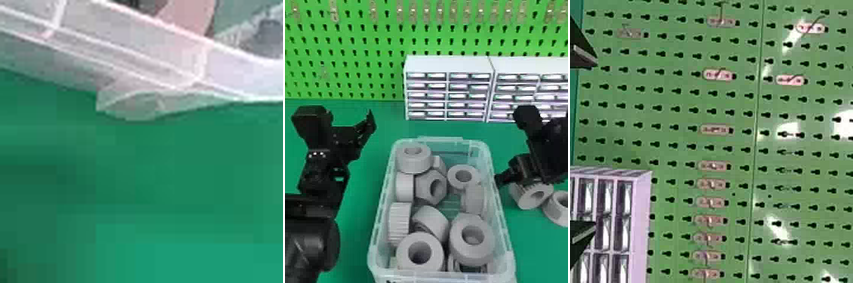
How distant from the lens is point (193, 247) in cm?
32.1

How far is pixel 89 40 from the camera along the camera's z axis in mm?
162

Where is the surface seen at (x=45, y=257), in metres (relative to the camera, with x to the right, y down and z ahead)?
(-0.053, 0.063, 0.290)

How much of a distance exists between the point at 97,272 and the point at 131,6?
0.154 m

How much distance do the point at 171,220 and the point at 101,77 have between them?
10.6 centimetres

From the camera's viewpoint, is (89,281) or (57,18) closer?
(57,18)

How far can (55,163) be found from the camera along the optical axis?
295mm

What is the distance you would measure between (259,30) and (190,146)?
0.110 m

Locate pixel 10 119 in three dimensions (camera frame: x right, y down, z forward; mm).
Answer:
(-72, -12, 287)

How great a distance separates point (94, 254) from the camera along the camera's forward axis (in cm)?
30.0

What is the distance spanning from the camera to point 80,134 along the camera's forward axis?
301 mm

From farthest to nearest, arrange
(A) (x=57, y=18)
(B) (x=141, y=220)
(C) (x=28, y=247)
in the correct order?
(B) (x=141, y=220) > (C) (x=28, y=247) > (A) (x=57, y=18)

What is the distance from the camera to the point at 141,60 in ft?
0.557

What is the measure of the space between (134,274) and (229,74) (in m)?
0.166

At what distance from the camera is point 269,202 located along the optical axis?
0.341 meters

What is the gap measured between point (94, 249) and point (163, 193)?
0.052 metres

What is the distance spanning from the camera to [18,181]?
0.287m

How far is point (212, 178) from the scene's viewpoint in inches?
12.93

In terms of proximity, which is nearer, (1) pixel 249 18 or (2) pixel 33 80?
(1) pixel 249 18

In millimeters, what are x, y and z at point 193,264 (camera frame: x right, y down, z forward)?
(30, 72, 320)

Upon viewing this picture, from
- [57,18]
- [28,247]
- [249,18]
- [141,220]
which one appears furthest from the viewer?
[141,220]

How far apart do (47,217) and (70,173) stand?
27 millimetres

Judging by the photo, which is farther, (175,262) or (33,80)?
(175,262)
